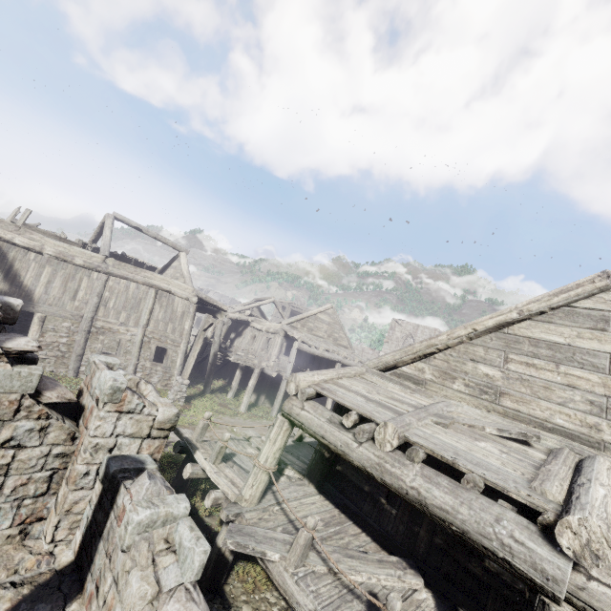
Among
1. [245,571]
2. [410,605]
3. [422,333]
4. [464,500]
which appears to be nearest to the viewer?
[464,500]

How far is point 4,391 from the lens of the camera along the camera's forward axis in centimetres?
430

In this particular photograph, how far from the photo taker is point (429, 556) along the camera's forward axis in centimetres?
555

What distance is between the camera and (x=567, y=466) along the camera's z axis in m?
4.27

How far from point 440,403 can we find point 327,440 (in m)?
2.41

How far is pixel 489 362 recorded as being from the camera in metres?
6.25

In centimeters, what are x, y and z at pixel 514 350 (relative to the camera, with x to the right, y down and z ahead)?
(410, 89, 601)

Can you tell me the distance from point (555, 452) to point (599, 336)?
2147mm

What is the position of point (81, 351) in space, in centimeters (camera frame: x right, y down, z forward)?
(-1053, 218, 1438)

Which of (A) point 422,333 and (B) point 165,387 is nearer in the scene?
(B) point 165,387

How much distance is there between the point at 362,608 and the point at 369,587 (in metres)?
0.48

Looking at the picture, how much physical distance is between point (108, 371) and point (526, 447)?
7.02 meters

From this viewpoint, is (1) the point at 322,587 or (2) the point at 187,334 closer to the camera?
(1) the point at 322,587

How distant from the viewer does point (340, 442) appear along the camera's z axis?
5.13 metres

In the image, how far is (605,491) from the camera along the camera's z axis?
3605 millimetres

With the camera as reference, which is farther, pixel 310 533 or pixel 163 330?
pixel 163 330

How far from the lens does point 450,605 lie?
502 centimetres

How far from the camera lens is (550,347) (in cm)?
563

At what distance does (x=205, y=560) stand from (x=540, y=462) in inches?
190

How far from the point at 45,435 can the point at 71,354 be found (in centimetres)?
1168

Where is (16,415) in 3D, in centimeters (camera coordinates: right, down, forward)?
(-422, 161, 446)

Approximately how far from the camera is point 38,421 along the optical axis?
466 centimetres

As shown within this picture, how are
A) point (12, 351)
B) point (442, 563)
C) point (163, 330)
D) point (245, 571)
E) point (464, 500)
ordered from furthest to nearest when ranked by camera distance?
point (163, 330), point (245, 571), point (442, 563), point (12, 351), point (464, 500)
